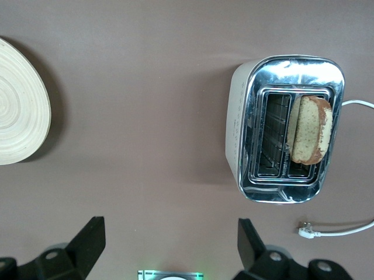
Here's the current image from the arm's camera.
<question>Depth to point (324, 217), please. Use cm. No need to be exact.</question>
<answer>61 cm.</answer>
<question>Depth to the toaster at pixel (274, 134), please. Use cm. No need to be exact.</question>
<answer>41 cm.</answer>
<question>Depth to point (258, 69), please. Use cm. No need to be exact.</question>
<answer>34 cm.</answer>
